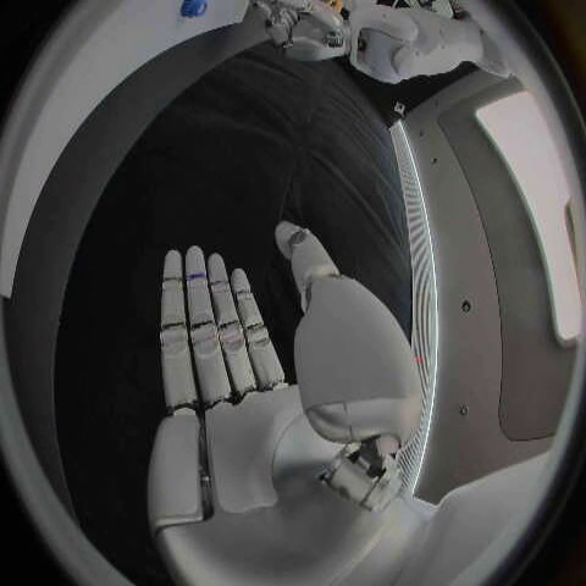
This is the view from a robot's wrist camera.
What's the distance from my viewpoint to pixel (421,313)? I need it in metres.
about 1.137 m

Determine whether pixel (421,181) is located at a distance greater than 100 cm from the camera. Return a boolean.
true

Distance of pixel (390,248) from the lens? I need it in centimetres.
about 107.6 cm

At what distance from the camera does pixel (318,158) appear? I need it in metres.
about 0.760 m

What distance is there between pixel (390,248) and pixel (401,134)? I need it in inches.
about 66.9 in

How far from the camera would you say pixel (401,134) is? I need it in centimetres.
about 152.6 cm

